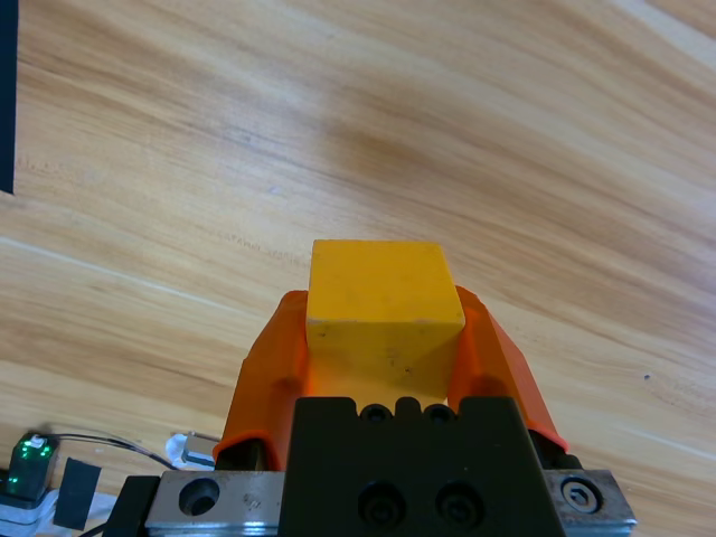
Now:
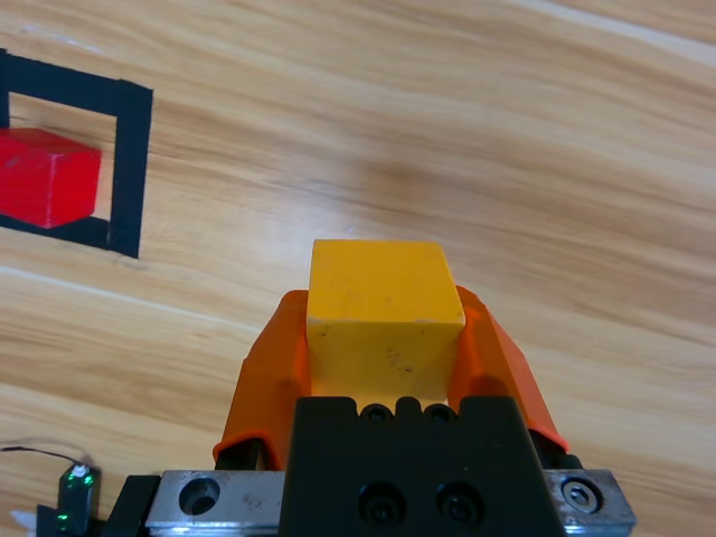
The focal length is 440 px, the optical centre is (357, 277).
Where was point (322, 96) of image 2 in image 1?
[251, 23]
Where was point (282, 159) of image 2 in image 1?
[197, 96]
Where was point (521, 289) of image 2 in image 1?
[456, 274]
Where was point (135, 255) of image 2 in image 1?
[11, 190]
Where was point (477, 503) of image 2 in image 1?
on the gripper
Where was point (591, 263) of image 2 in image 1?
[531, 256]
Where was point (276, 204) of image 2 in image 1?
[188, 150]
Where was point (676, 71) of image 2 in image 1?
[660, 59]
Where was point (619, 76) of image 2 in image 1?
[599, 55]
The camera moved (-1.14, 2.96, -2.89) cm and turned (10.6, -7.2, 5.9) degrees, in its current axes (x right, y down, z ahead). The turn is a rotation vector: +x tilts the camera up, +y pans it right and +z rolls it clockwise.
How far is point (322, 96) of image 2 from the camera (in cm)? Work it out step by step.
Same point in image 1: (251, 23)
Lens distortion: small
With the camera's turn undone = (251, 23) rotated by (-10.6, 7.2, -5.9) degrees = (295, 134)
Parallax in y = 134 - 96 = 38 px
Pixels from centre = 134 - 277 = -143 px
Depth = (focal length × move down - pixels from centre × move ahead) / parallax = (440 × 2.96 - (-143) × (-2.89)) / 38 = (1302.4 - 413.27) / 38 = 889.13 / 38 = 23.4 cm
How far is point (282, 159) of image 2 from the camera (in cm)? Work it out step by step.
Same point in image 1: (197, 96)
Lens distortion: small
With the camera's turn undone = (197, 96) rotated by (-10.6, 7.2, -5.9) degrees = (252, 203)
Parallax in y = 203 - 159 = 44 px
Pixels from centre = 203 - 277 = -74 px
Depth = (focal length × move down - pixels from centre × move ahead) / parallax = (440 × 2.96 - (-74) × (-2.89)) / 44 = (1302.4 - 213.86) / 44 = 1088.54 / 44 = 24.7 cm
